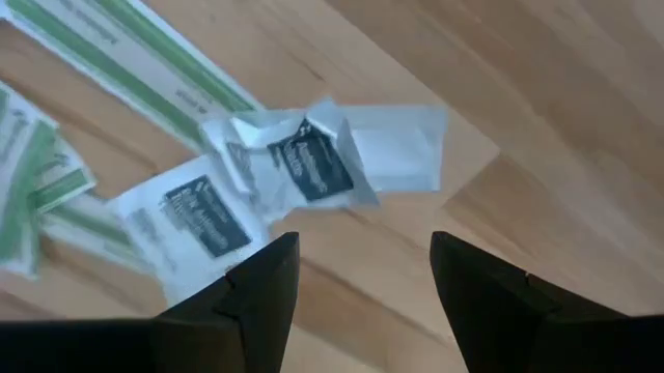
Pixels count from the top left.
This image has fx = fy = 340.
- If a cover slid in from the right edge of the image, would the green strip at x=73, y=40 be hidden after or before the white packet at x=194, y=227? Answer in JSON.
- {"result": "after"}
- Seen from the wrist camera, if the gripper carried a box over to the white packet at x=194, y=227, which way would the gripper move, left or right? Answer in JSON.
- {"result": "left"}
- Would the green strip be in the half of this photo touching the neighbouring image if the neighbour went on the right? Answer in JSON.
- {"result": "no"}
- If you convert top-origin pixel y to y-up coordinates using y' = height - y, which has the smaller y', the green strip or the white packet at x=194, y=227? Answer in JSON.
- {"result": "the white packet"}
